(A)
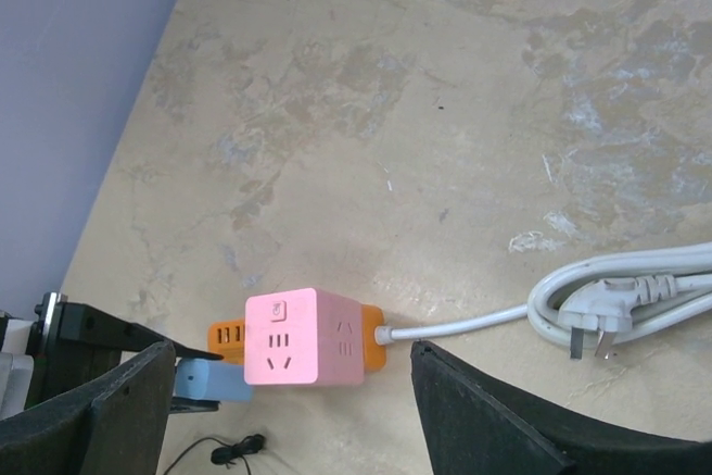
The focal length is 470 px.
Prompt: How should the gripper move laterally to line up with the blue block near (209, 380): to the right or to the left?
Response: Left.

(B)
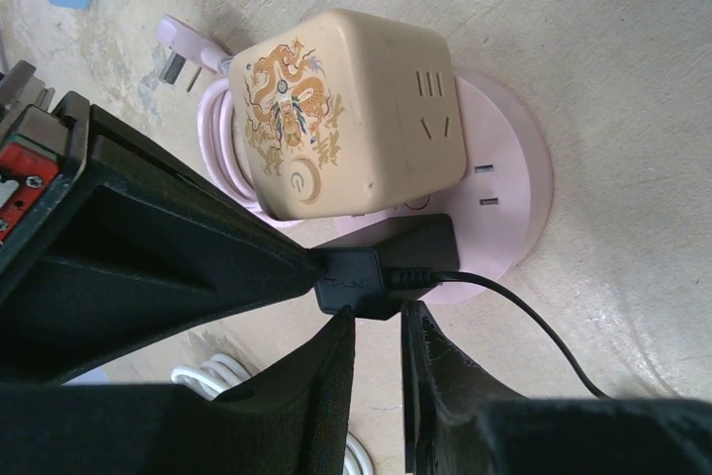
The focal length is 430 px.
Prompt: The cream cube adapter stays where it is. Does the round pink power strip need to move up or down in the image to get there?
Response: Up.

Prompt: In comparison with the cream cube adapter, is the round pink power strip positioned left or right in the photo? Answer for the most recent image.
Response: Right.

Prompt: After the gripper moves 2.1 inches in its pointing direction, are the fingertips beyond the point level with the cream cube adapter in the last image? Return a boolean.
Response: True

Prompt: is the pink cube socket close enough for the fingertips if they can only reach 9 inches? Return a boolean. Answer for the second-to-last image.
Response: True

